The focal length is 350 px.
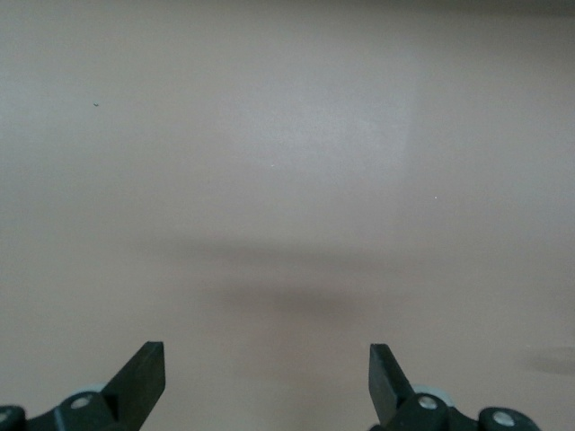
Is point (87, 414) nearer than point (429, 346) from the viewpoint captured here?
Yes

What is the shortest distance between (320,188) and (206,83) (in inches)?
9.97

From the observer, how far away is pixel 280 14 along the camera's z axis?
549 millimetres

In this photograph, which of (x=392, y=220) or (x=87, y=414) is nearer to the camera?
(x=87, y=414)

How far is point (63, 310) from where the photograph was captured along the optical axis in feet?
2.06

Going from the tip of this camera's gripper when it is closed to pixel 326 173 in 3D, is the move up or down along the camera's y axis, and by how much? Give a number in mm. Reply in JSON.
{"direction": "up", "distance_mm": 138}

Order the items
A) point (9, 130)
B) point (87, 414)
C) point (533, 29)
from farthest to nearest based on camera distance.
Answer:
point (9, 130) > point (533, 29) > point (87, 414)

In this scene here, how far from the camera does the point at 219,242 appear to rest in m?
0.60

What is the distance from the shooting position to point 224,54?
56.0 cm

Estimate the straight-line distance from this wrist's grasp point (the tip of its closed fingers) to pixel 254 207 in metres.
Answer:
0.44

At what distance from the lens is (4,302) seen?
632 millimetres

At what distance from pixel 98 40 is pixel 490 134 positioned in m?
0.66

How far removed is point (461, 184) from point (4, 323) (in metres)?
0.85

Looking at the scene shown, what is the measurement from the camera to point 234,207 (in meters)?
0.59

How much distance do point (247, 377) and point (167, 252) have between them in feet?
0.88

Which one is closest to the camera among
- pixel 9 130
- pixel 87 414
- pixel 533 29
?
pixel 87 414

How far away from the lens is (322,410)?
633 mm

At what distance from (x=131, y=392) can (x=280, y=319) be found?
0.51 meters

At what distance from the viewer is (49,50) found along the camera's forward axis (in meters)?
0.57

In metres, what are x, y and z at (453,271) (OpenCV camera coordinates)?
(0.278, 0.089, 0.590)

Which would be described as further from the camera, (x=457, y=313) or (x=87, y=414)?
(x=457, y=313)

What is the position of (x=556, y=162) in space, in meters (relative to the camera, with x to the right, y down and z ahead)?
(0.432, -0.093, 0.560)

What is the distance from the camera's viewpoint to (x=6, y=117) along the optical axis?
588mm

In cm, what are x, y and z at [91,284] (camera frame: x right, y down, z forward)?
(-35.8, 11.7, 62.1)

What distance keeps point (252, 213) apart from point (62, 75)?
0.39m

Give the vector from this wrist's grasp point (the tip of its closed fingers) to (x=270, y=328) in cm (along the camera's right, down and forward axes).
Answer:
(-2.4, 13.1, 45.3)

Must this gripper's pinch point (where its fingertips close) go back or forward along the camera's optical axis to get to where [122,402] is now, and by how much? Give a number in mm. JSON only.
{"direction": "back", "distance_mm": 48}
